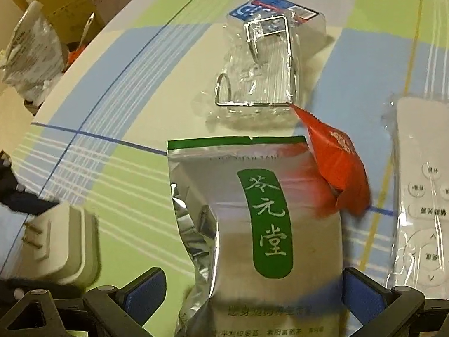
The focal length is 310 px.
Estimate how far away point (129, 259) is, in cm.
19.6
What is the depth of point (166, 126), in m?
0.244
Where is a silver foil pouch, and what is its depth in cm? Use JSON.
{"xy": [260, 223], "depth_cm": 11.6}
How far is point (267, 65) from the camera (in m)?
0.206
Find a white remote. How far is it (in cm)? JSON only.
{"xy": [427, 253], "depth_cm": 13.8}
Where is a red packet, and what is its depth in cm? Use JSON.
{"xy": [337, 160], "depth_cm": 14.9}
